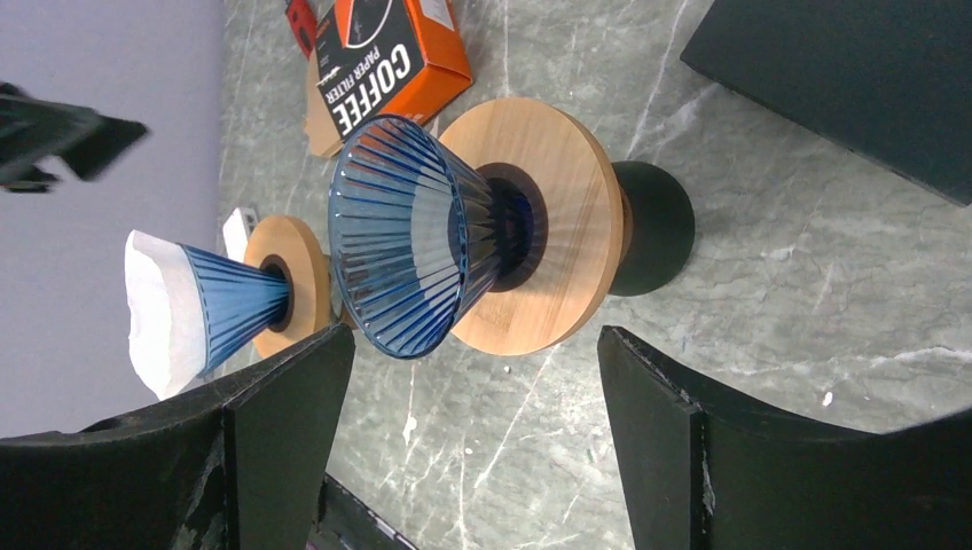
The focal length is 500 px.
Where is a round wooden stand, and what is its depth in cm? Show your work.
Location: (515, 134)
Edge pixels: (561, 113), (577, 329)
Apparent span = √((577 − 561)² + (329 − 113)²) = 217 px
True span ≈ 9.1 cm
Depth = focal length × true span ÷ apparent span = 500 × 9.1 ÷ 217 = 21.0 cm
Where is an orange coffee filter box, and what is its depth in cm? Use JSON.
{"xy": [390, 63], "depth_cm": 41.8}
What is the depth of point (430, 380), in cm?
48.6
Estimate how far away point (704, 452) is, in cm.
7.5
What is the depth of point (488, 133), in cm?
23.5
